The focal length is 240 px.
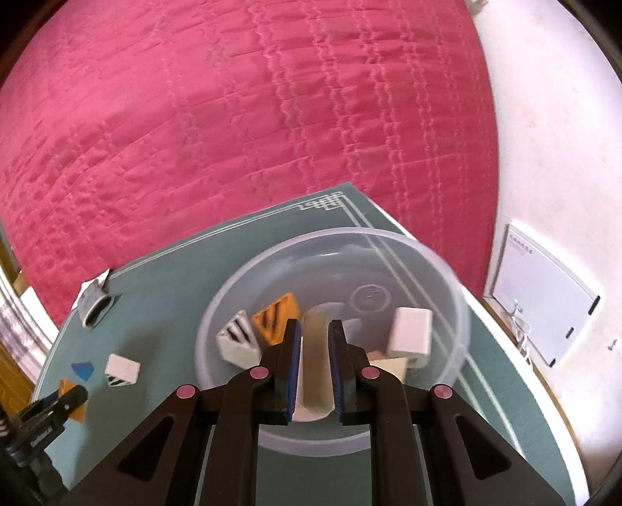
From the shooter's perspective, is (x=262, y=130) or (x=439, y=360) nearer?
(x=439, y=360)

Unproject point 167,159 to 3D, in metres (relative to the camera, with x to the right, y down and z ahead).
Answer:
(-0.292, -0.210, 0.387)

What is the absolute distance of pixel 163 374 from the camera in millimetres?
197

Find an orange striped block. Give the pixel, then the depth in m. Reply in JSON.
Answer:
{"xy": [274, 317], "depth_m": 0.188}

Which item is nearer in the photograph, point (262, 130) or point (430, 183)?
point (262, 130)

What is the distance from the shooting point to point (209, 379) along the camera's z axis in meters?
0.149

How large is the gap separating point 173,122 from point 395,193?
49.8 cm

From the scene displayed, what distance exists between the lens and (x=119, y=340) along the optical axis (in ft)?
0.831

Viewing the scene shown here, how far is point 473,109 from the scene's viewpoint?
40.7cm

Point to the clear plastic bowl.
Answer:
(446, 272)

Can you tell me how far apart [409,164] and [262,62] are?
0.377 metres

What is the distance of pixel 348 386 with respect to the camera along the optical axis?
0.070 meters

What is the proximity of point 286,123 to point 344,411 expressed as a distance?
1.518 feet

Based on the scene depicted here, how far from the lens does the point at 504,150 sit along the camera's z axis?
47.0 cm

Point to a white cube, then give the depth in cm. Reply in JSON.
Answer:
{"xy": [409, 331], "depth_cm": 15.6}

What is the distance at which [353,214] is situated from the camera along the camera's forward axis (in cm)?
36.0

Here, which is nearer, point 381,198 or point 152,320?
point 152,320

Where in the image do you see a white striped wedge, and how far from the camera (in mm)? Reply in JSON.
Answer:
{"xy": [237, 343], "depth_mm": 171}

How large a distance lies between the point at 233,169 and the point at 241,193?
0.176 ft

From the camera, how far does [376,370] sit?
3.02 inches

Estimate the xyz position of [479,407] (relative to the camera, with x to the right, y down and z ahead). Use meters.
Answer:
(0.114, 0.098, 0.111)

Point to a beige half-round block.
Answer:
(316, 362)
